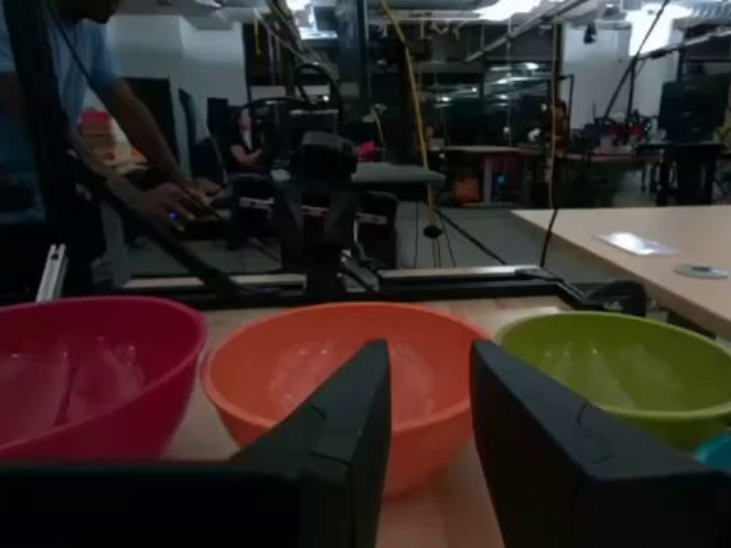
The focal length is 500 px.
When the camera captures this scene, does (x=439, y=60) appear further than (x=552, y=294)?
Yes

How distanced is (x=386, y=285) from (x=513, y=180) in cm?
425.7

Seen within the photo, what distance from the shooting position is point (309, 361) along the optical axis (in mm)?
460

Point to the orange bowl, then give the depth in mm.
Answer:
[290, 363], 449 mm

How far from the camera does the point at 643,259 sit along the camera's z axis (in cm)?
79.6

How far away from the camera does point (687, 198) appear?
354.3 centimetres

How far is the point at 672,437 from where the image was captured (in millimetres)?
305

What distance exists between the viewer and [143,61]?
4.081m

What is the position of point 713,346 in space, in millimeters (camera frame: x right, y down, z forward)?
(274, 57, 379)

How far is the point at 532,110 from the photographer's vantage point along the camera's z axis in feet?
15.560

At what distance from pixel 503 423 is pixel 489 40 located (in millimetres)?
5315

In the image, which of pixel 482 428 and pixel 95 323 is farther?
pixel 95 323

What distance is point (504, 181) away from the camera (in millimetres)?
4717

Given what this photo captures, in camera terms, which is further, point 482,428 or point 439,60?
point 439,60

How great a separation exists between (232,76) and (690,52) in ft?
12.963

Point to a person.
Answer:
[9, 92]

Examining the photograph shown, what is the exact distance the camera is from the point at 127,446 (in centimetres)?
29.8

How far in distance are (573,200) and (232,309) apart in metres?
3.744

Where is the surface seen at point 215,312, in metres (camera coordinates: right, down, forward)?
(-0.223, 0.058, 0.739)
